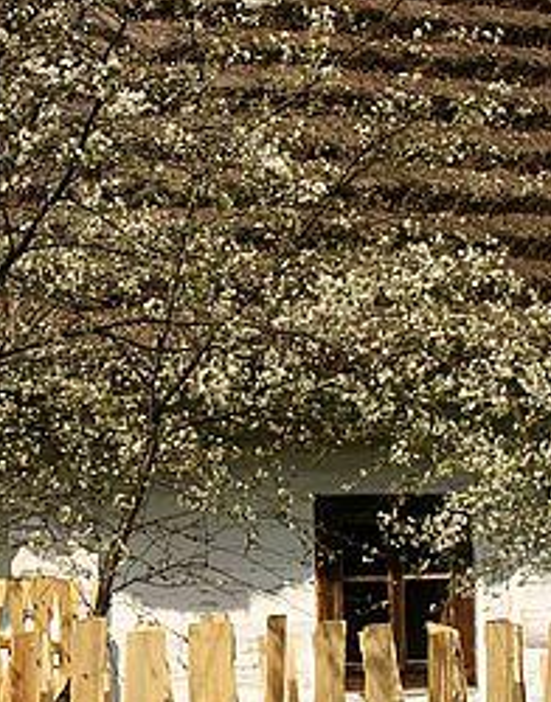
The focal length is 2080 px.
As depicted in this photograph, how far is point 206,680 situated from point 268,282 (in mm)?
3207

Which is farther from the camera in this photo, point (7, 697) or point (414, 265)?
point (414, 265)

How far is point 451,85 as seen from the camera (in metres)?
11.8

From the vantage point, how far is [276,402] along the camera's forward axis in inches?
326

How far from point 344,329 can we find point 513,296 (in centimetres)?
268

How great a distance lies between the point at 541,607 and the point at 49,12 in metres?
5.35

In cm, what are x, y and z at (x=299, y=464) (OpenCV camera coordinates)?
(11, 53, 985)

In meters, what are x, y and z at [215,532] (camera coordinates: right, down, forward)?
(-0.27, 0.80, 9.31)

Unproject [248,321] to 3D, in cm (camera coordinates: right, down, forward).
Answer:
(-9, -10, 705)

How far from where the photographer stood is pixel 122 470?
7.56m

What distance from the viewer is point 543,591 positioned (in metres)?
10.3

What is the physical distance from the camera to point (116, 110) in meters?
5.96

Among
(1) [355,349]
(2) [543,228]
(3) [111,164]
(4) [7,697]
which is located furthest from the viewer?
(2) [543,228]

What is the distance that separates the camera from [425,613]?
34.3 ft

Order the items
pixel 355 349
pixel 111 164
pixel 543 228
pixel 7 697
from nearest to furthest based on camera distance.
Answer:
pixel 7 697, pixel 111 164, pixel 355 349, pixel 543 228

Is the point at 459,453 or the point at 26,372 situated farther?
the point at 459,453

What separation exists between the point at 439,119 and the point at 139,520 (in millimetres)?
3800

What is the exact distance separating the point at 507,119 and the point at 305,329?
196 inches

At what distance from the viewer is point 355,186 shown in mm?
10071

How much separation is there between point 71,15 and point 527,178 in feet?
18.5

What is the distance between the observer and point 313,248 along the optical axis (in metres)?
8.04

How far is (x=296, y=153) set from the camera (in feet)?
31.9

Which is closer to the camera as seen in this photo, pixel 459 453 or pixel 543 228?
pixel 459 453
